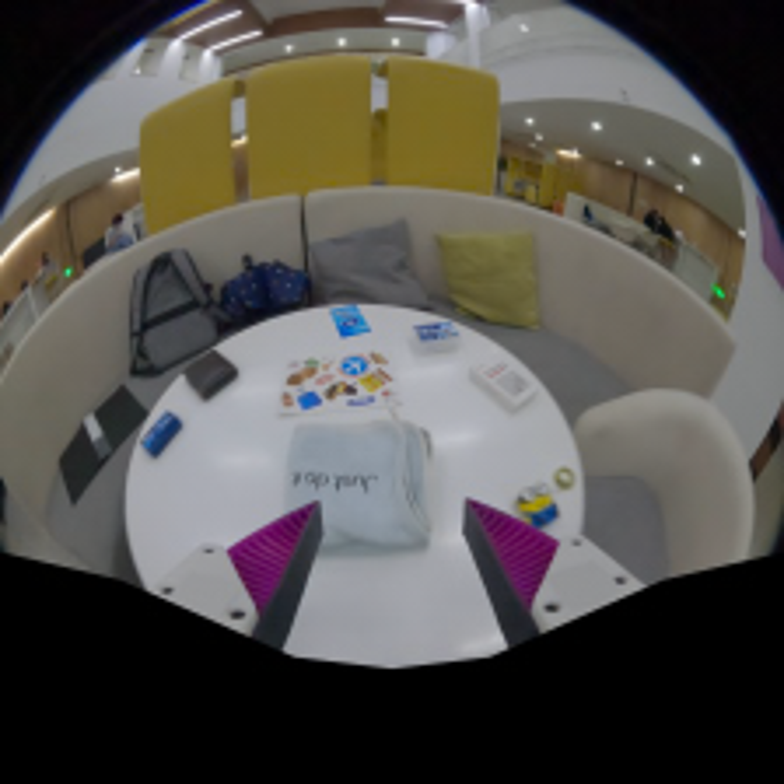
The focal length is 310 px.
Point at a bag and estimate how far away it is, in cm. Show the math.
Location: (369, 481)
Opposite edges: (288, 483), (425, 483)
Size in the image = 425 − 288 = 137 px
Physical size ≈ 19.0 cm
Depth = focal length × physical size / size in the image = 310 × 19.0 / 137 = 43.0 cm
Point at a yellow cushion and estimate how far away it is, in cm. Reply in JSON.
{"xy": [495, 278], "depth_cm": 111.9}
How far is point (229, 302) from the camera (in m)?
1.030
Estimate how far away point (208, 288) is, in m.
1.002
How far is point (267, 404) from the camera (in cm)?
52.4
